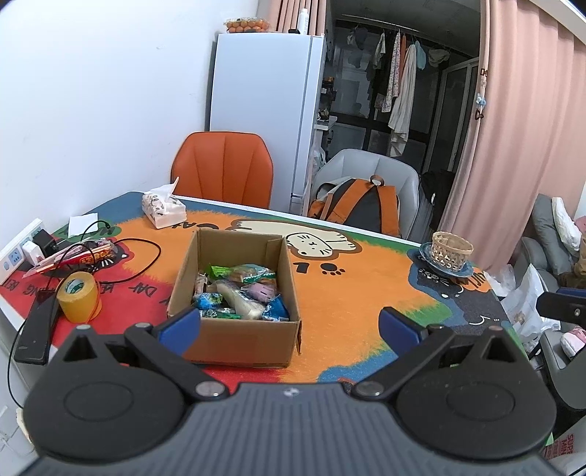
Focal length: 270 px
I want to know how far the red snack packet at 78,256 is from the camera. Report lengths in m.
Approx. 0.424 m.
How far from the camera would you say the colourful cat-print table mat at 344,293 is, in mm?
Approx. 512 mm.
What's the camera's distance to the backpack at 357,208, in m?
Approx. 1.015 m.
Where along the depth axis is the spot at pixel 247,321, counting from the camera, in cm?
Approx. 28.7 cm.
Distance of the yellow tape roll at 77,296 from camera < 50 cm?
Yes.
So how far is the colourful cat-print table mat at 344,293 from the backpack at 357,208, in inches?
Approx. 22.5 in.
